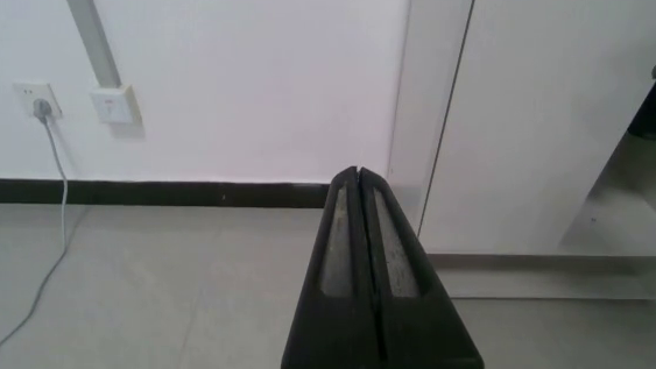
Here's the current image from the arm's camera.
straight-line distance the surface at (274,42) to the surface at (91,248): 511 millimetres.
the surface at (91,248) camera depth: 711 millimetres.
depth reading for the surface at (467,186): 505 millimetres.
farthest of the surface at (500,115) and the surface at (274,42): The surface at (274,42).
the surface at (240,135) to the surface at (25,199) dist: 484 millimetres.
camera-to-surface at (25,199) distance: 780 millimetres.
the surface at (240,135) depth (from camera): 718 millimetres.
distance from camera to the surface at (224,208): 798 millimetres.
